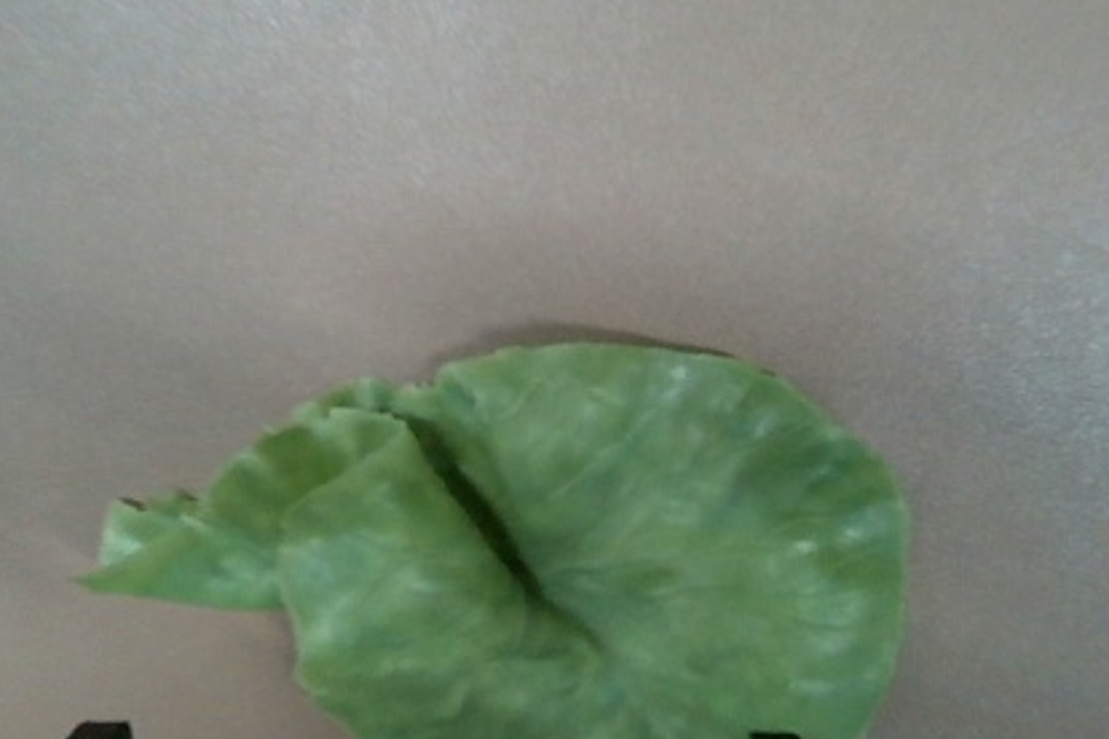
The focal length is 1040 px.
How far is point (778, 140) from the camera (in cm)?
17.4
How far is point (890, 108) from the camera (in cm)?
17.2
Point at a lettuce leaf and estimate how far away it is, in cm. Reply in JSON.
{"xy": [553, 593], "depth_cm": 19.0}
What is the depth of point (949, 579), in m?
0.19
